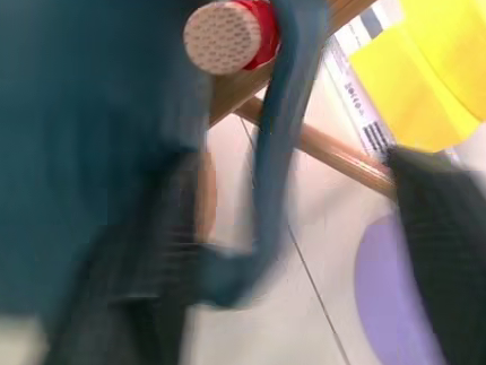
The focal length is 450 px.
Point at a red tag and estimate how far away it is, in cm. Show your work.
Position in the image: (254, 31)
Opposite edges: (185, 47), (277, 25)
Size in pixels = √((277 − 185)² + (47 − 25)²) = 95 px
Real size ≈ 1.7 cm
Distance from the camera = focal length × real size / size in pixels = 450 × 1.7 / 95 = 8.1 cm
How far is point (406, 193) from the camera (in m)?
0.09
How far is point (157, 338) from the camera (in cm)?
6.3
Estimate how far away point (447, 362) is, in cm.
7.2
